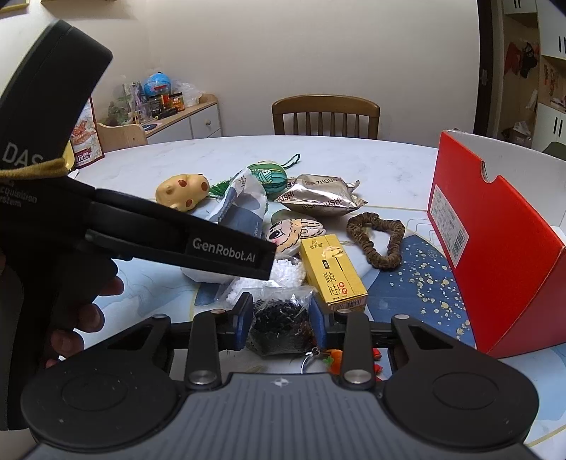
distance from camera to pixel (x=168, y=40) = 96.5cm
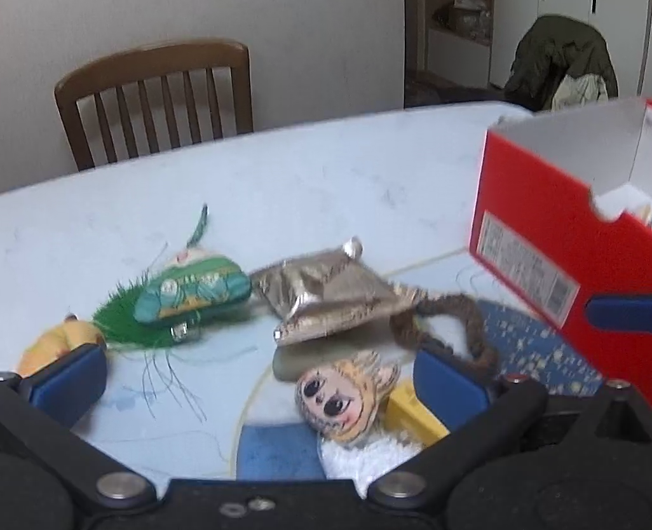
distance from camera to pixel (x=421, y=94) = 282.6cm
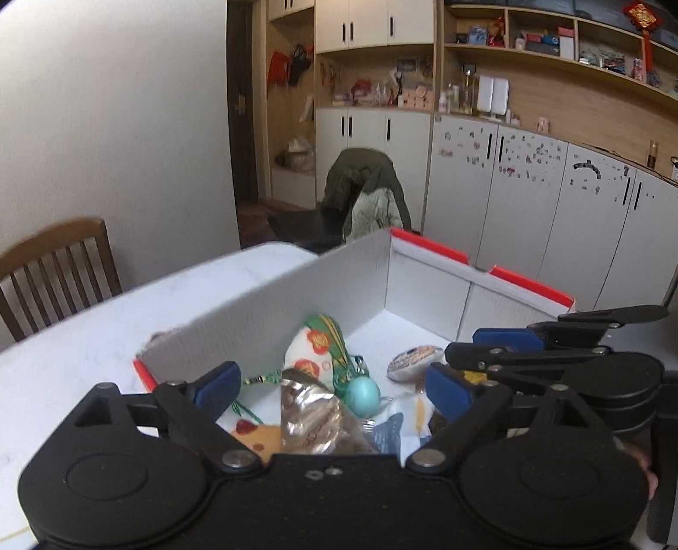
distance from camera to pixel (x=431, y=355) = 26.6cm
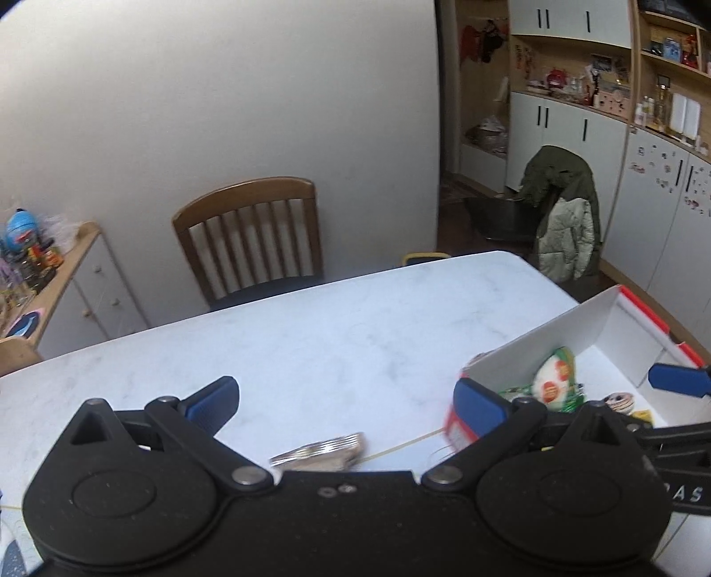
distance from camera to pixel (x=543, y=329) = 28.5cm
